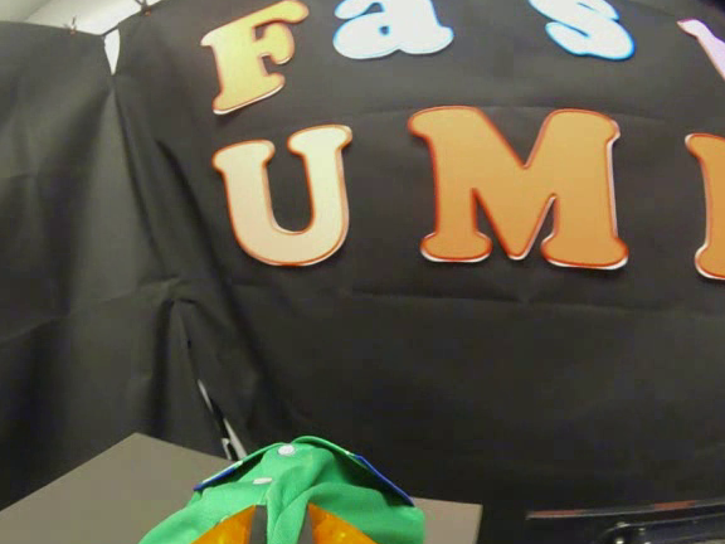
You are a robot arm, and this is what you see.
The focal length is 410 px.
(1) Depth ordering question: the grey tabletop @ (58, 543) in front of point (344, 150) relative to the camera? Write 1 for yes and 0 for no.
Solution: 1
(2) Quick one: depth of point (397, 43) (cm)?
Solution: 73
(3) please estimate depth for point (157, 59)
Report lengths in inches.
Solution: 37
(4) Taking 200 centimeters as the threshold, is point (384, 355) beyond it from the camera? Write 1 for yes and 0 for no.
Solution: 0
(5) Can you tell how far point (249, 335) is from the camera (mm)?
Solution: 1005
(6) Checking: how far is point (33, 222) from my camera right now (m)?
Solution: 0.68
